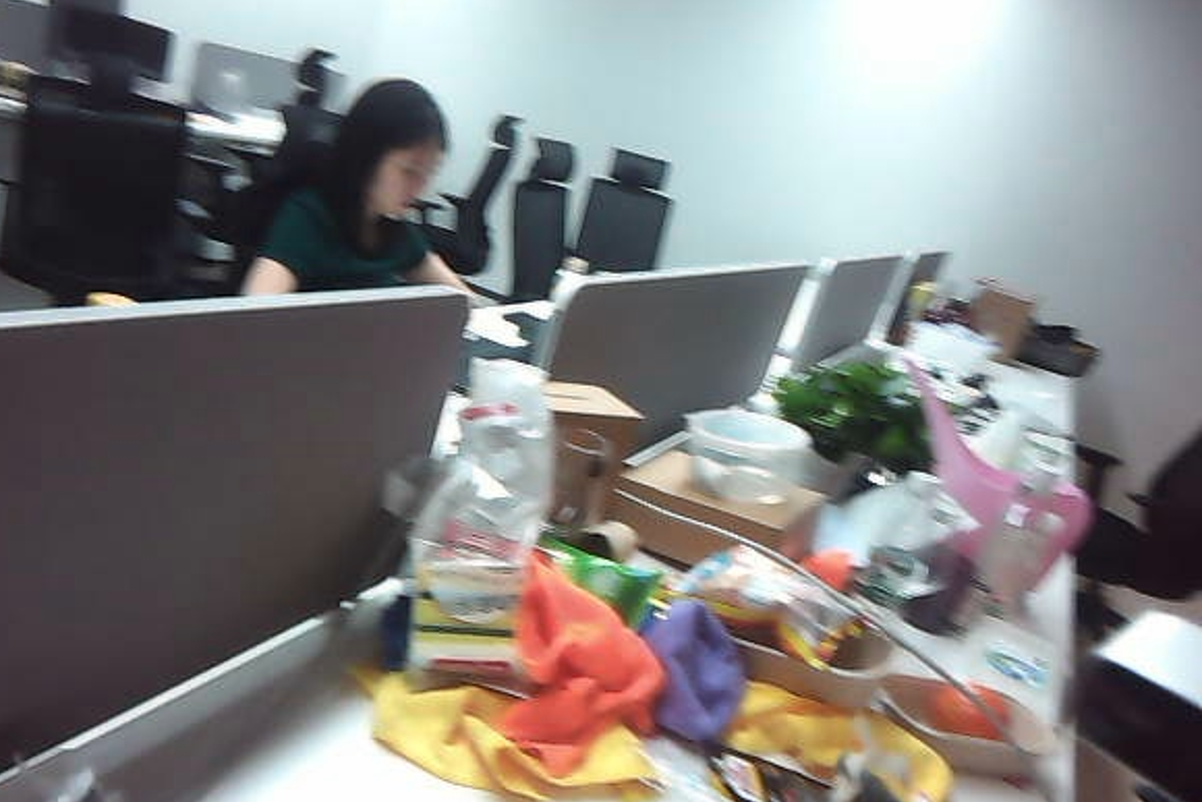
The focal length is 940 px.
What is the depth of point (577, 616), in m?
0.851
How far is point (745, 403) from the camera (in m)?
1.978
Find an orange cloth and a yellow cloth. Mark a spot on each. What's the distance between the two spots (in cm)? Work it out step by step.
Orange cloth: at (595, 672), depth ≈ 83.9 cm
Yellow cloth: at (784, 724), depth ≈ 89.3 cm
Difference across the image ≈ 19.1 cm
Depth difference = 89.3 - 83.9 = 5.4 cm
Straight-line distance = sqrt(difference across the image^2 + depth difference^2) = sqrt(19.1^2 + 5.4^2) = 19.8 cm
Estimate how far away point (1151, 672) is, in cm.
17.8
